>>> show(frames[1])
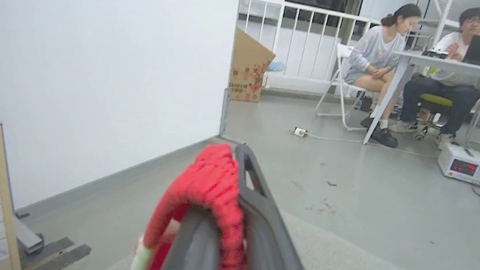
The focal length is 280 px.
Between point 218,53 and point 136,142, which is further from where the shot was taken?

point 218,53

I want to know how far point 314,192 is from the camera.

1.47 meters

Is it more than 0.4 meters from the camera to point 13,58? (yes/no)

yes

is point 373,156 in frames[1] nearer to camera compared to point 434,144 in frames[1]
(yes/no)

yes

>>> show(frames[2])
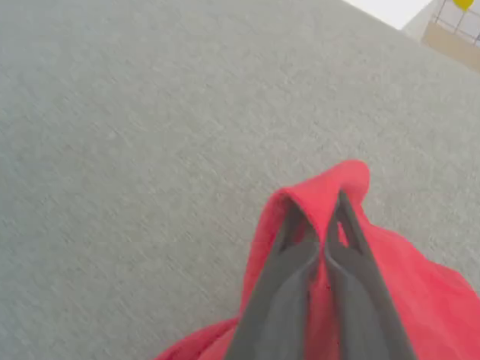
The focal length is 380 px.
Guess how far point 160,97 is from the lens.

0.29 meters

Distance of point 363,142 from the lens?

0.26 meters

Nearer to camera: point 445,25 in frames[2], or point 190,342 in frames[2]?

point 190,342 in frames[2]

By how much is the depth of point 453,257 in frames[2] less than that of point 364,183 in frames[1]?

1.48 meters

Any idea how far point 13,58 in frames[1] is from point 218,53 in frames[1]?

0.93 meters

